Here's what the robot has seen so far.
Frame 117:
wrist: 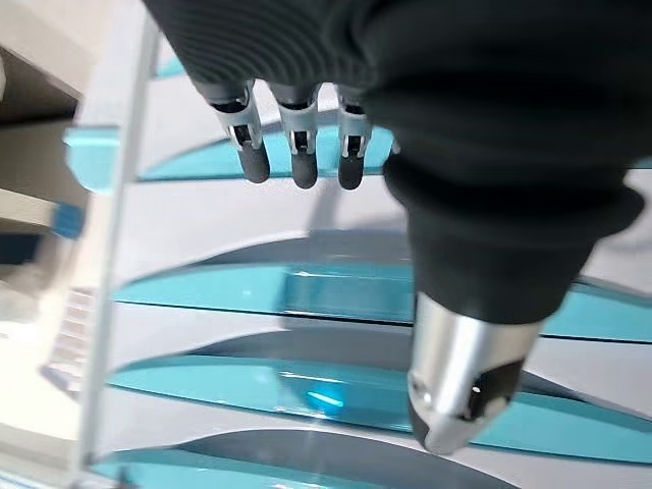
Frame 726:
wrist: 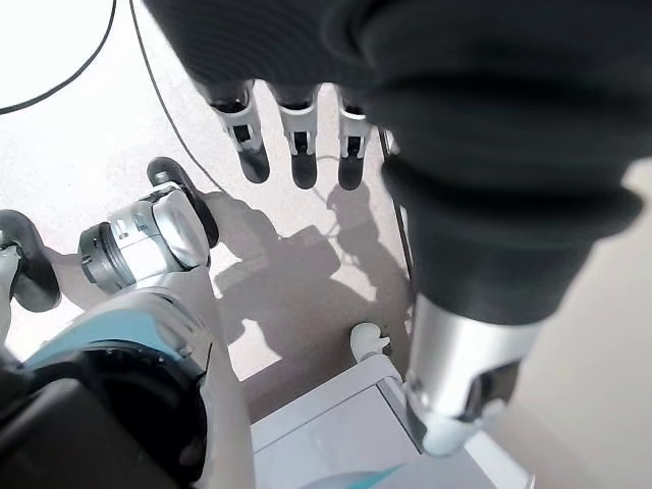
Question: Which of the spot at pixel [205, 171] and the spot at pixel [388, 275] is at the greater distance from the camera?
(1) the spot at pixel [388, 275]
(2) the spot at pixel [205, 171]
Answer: 1

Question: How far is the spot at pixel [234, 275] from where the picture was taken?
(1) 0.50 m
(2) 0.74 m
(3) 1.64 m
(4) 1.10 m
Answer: 2

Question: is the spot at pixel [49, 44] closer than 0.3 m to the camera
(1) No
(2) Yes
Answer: 1

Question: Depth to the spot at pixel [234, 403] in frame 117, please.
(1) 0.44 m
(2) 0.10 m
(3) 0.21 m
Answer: 3

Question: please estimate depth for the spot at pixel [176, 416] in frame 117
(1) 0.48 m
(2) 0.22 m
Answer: 2

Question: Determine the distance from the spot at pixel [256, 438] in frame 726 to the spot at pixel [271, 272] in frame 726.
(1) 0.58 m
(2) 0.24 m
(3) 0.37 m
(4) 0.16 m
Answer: 3

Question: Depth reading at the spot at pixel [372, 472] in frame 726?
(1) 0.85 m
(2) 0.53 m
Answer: 2

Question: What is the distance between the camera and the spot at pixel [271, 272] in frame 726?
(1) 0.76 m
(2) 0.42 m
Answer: 1

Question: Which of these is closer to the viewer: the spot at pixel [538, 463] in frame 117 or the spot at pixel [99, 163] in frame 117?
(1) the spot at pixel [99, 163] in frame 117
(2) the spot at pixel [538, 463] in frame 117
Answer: 2

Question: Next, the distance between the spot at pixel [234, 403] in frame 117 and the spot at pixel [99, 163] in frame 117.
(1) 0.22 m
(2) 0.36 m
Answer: 2

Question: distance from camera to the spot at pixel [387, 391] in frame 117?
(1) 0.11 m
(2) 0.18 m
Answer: 2

